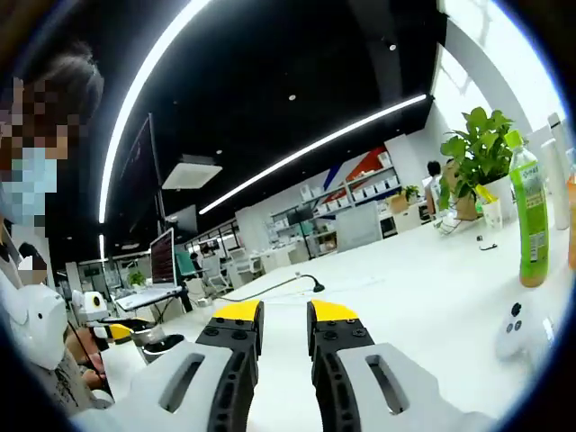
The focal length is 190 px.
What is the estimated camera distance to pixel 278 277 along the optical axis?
990 millimetres

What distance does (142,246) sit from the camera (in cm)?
402.5

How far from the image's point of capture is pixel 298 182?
5.826 meters

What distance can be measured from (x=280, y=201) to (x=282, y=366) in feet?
17.800

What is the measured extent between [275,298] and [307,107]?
3.091 metres

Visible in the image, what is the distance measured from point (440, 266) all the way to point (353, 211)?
1257 millimetres

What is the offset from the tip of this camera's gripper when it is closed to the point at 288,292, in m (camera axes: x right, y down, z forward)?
(-0.004, 0.224, 0.526)

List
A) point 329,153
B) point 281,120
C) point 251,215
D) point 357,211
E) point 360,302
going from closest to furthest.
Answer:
point 360,302, point 357,211, point 281,120, point 329,153, point 251,215

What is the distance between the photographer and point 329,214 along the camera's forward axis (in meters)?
5.267

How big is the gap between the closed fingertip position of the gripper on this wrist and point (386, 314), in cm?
25.5

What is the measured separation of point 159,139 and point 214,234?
133.68 inches

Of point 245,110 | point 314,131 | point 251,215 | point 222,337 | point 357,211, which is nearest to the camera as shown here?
point 222,337

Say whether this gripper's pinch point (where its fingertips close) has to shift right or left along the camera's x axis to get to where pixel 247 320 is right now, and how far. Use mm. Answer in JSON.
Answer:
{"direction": "left", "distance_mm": 28}

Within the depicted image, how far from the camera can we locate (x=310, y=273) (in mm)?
840

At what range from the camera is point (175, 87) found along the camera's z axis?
1.583 m

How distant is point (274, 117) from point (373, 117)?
1849 mm

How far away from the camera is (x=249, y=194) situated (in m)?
5.502

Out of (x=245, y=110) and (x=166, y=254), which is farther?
(x=245, y=110)

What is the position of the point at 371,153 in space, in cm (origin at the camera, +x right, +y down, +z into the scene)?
(232.2, -170.4, 463.2)

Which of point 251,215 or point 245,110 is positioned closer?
point 245,110

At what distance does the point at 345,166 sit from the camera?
5.051m

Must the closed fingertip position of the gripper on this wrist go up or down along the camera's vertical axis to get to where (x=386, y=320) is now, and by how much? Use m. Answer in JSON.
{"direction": "down", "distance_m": 0.124}

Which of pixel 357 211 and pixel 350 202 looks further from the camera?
pixel 350 202

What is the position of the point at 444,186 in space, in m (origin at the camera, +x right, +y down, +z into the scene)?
(0.532, -0.098, 0.470)

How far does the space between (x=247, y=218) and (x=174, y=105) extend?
394.6cm

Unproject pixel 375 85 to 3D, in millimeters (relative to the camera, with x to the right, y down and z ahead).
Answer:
(1594, -2317, 2522)

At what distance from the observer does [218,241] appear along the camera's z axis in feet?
16.839
